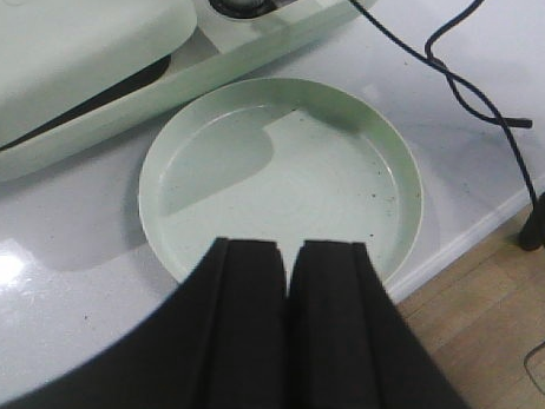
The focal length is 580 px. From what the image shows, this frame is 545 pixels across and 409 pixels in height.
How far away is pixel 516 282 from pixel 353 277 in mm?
1228

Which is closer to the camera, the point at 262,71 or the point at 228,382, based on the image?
the point at 228,382

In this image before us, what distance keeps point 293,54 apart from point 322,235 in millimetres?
166

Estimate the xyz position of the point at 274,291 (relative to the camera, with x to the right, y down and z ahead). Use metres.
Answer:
(0.000, 0.014, 0.097)

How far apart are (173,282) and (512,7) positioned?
15.06 inches

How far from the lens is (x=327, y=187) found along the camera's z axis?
1.304 feet

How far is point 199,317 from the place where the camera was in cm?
8.7

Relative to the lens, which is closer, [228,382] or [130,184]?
[228,382]

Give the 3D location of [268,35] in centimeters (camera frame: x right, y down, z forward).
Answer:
(-0.3, -11.8, 39.8)

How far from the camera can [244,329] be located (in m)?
0.087

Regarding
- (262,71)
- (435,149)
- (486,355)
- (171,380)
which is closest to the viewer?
(171,380)

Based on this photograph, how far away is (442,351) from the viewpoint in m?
1.138

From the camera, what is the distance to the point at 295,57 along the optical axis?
1.520ft

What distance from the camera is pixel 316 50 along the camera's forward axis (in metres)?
0.470

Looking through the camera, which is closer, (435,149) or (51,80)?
(51,80)

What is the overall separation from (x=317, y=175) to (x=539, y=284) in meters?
0.983

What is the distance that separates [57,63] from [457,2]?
0.354 m

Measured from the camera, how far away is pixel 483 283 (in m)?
1.211

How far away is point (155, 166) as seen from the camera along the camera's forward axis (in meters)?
0.390

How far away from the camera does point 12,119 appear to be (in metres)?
0.324

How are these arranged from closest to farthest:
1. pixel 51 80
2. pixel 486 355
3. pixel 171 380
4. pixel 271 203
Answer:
pixel 171 380 → pixel 51 80 → pixel 271 203 → pixel 486 355

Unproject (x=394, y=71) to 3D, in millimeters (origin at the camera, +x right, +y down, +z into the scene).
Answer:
(100, -108, 461)

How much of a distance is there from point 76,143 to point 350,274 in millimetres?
303
